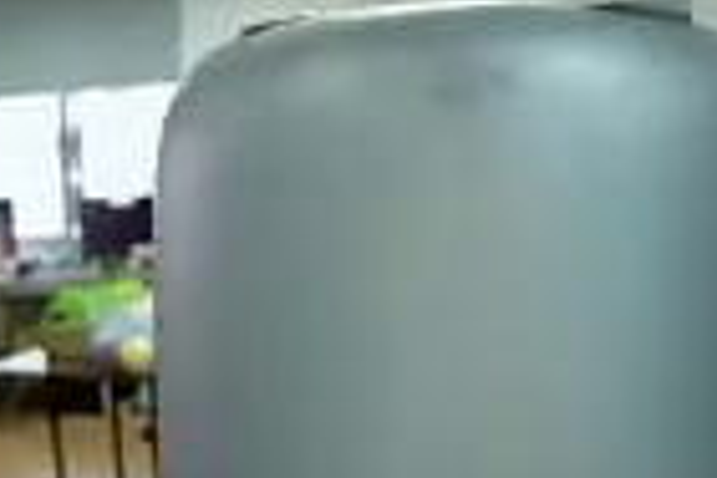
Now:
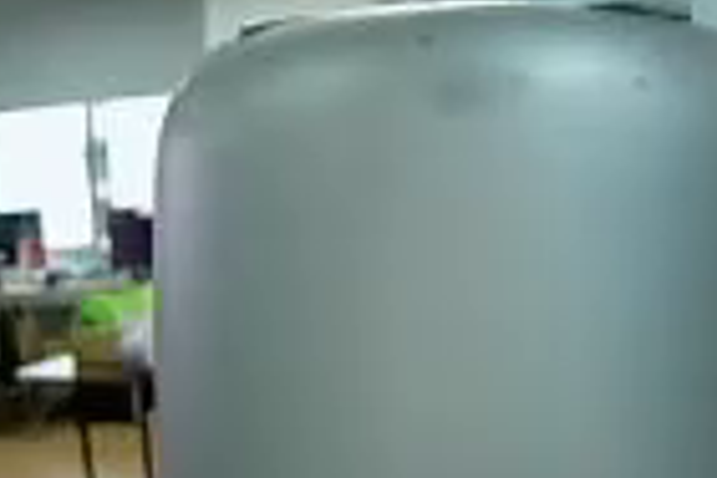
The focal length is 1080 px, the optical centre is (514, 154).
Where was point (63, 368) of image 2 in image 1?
[34, 361]
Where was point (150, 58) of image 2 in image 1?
[123, 48]
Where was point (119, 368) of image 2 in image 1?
[91, 362]
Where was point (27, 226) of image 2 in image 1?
out of view
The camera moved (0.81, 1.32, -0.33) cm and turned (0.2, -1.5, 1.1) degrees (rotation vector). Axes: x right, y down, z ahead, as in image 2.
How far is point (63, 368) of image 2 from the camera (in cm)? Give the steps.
Same point in image 1: (34, 361)
Lens distortion: too large to triangulate
Estimated depth ≈ 217.7 cm
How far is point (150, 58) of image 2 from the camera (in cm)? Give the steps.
Same point in image 1: (123, 48)
Lens distortion: too large to triangulate
Estimated depth ≈ 542.6 cm
